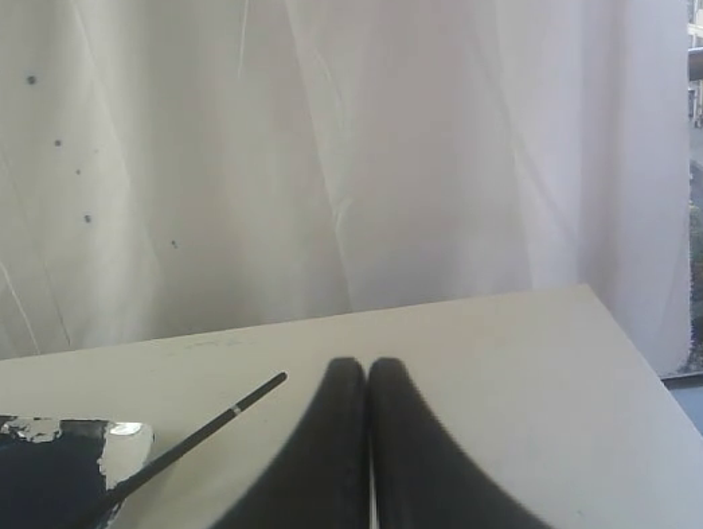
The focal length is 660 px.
### Which object, the brush at <200, 434> or point <370, 85>, has more distance to the camera?
point <370, 85>

### Is point <437, 59> further back in the scene than point <588, 400>? (yes/no)
yes

### Along the viewing direction, how far away is point <332, 389>?
about 10.4 cm

### Estimate how far from the lens point <393, 259> is.
about 89.0 cm

### I need the actual distance from the brush at <200, 434> to point <370, 85>, not the on-screen one.
about 43.9 cm

### Any idea how far point <393, 259> is from point <36, 385>?
about 46.4 cm

### Is point <289, 158> nearer than 36 cm to the camera or not? (yes/no)
no

### Point <36, 385> is how far from the camera?
about 80.5 cm

